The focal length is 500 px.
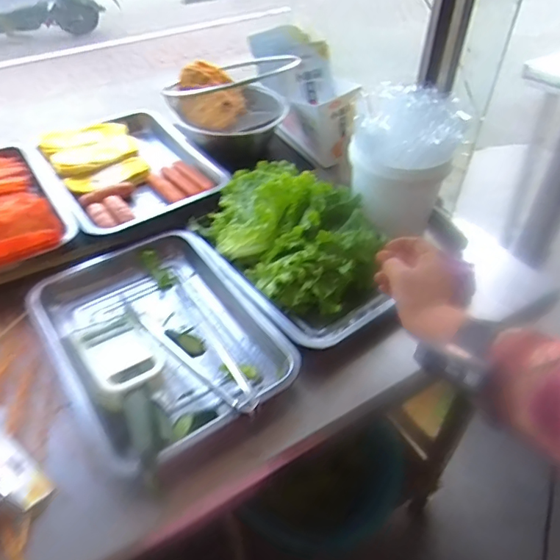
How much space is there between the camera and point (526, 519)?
4.213 ft

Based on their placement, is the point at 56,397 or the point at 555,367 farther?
the point at 56,397

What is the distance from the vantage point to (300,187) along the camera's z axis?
2.566 ft

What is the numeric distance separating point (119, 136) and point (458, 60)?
0.618 m

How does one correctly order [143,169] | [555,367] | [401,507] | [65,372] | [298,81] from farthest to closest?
1. [401,507]
2. [298,81]
3. [143,169]
4. [65,372]
5. [555,367]

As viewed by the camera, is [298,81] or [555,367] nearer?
[555,367]

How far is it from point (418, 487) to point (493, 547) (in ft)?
0.887

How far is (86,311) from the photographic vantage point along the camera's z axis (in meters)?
0.736

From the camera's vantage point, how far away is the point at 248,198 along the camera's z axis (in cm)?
83.0

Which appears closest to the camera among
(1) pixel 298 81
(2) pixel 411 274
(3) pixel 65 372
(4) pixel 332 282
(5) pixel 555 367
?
(5) pixel 555 367

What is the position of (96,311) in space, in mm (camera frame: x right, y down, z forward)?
(-269, 46, 735)

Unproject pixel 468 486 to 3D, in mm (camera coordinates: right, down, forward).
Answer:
(499, 545, 1323)

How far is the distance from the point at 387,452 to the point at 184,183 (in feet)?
2.691

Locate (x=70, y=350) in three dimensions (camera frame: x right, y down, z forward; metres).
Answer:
(-0.271, 0.092, 0.648)

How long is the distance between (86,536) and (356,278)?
485 mm

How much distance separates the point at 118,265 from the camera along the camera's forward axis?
2.534 ft

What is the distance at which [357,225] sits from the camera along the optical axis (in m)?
0.818

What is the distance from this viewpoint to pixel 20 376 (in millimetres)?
677

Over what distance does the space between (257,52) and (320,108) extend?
0.817ft

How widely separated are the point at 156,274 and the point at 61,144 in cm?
38.5

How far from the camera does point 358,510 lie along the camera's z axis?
1193mm

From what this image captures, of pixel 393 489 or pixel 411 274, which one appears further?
pixel 393 489

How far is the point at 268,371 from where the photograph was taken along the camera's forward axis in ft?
2.206
